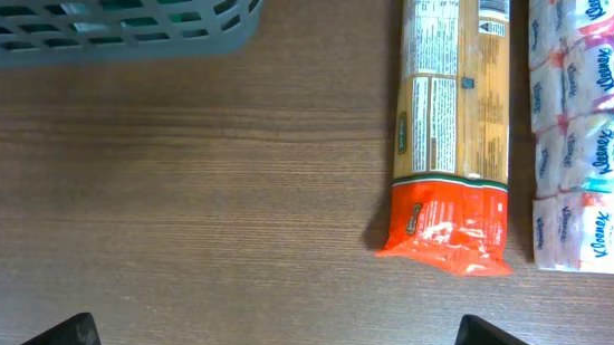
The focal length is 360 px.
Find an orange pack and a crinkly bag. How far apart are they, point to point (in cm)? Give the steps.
Orange pack: pixel (449, 218), depth ≈ 25.7 cm
Crinkly bag: pixel (600, 60), depth ≈ 24.1 cm
Gap across the image ≈ 14.3 cm
Depth gap = 25.7 - 24.1 = 1.6 cm
Total distance = √(gap across the image² + depth gap²) = √(14.3² + 1.6²) = 14.4 cm
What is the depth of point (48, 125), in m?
0.333
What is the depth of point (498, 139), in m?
0.269
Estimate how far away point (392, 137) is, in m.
0.305
